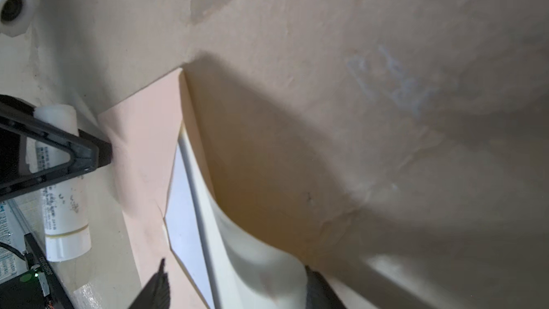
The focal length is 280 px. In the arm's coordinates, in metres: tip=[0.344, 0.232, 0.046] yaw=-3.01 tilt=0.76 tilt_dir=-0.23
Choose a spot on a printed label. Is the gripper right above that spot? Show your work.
Printed label: pixel (65, 205)
Going straight down, the gripper lands at: (279, 250)
Error right in the picture ≈ -0.131 m
Error up in the picture ≈ -0.009 m, after correcting for the viewing angle (in raw pixels, the point is above the landing spot)
Picture right, in the arm's axes = (cos(yaw), sin(yaw)) = (cos(-3.01), sin(-3.01)) = (-0.991, -0.131)
Picture up, in the arm's axes = (-sin(yaw), cos(yaw)) = (0.131, -0.991)
Move = error right * picture right + error up * picture up = -0.131 * (-0.991, -0.131) + (-0.009) * (0.131, -0.991) = (0.129, 0.026) m
Goal = tip + move = (0.344, 0.232) + (0.129, 0.026) = (0.473, 0.258) m
Distance to move = sqrt(0.129^2 + 0.026^2) = 0.132 m
Lined up (within 0.02 m)? 0.132 >= 0.02, so no
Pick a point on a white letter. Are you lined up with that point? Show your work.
White letter: pixel (188, 223)
Going straight down, the gripper lands at: (279, 250)
Error right in the picture ≈ -0.058 m
Error up in the picture ≈ -0.010 m, after correcting for the viewing angle (in raw pixels, the point is above the landing spot)
Picture right, in the arm's axes = (cos(yaw), sin(yaw)) = (cos(-3.01), sin(-3.01)) = (-0.991, -0.131)
Picture up, in the arm's axes = (-sin(yaw), cos(yaw)) = (0.131, -0.991)
Move = error right * picture right + error up * picture up = -0.058 * (-0.991, -0.131) + (-0.010) * (0.131, -0.991) = (0.056, 0.018) m
Goal = tip + move = (0.344, 0.232) + (0.056, 0.018) = (0.400, 0.250) m
Distance to move = sqrt(0.056^2 + 0.018^2) = 0.059 m
Lined up (within 0.02 m)? 0.059 >= 0.02, so no
